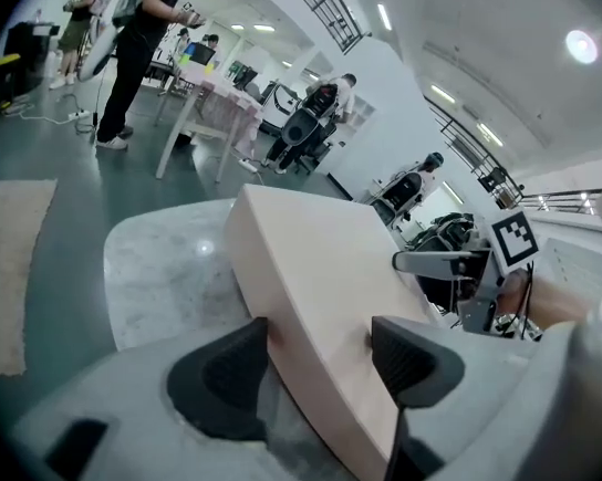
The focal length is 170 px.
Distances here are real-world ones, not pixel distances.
[INFO] distance between the point at (359, 133) and the point at (268, 104): 2.02 m.
[INFO] the point at (205, 114)/the point at (210, 147) farther from lens: The point at (210, 147).
[INFO] the point at (417, 152) range from camera: 2.60 m.
[INFO] closer to camera (the point at (235, 181) vs the point at (343, 175)): The point at (235, 181).
[INFO] range to the point at (268, 104): 2.85 m.
[INFO] spatial distance the point at (210, 147) to the point at (235, 181): 0.64 m.
[INFO] lens-to-point at (359, 133) distance: 3.07 m.
